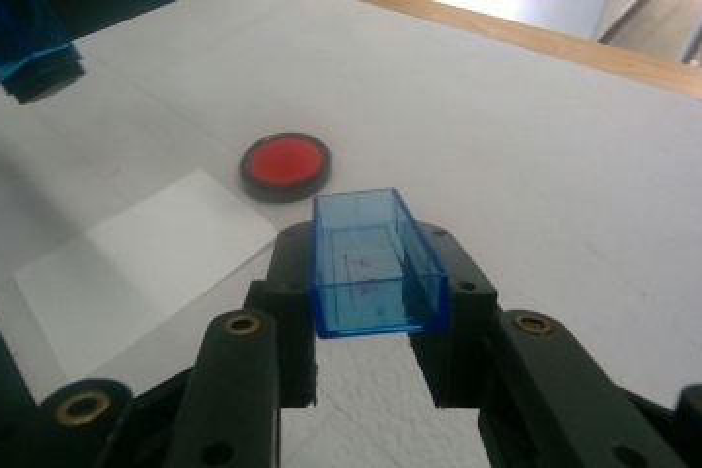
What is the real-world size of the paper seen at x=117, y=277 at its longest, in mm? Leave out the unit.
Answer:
146
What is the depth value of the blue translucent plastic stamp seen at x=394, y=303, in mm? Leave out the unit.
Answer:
77
